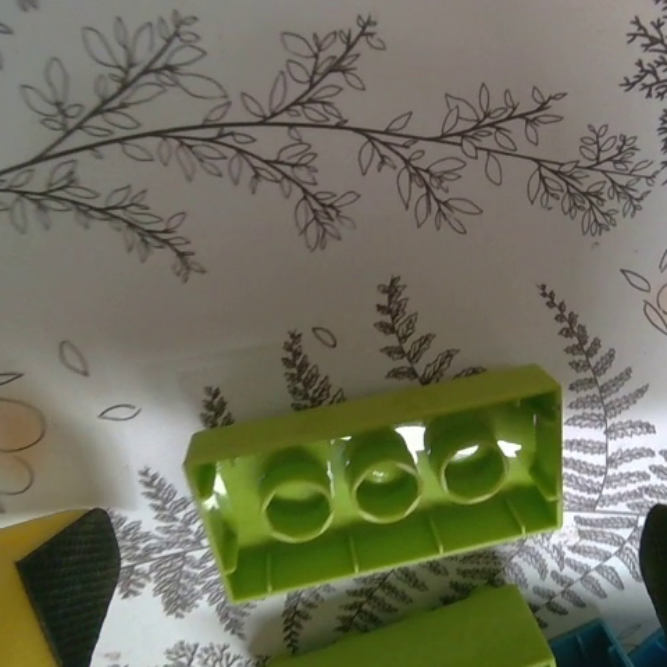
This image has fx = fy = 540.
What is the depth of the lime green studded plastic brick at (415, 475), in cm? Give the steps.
True span ≈ 6.7 cm
Edges: (204, 520), (560, 445)
Span in the image = √((560 − 204)² + (520 − 445)²) = 364 px
Distance from the camera = focal length × true span ÷ span in the image = 540 × 6.7 ÷ 364 = 9.9 cm
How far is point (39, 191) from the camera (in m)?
0.082
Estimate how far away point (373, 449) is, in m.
0.098
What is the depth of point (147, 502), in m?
0.104
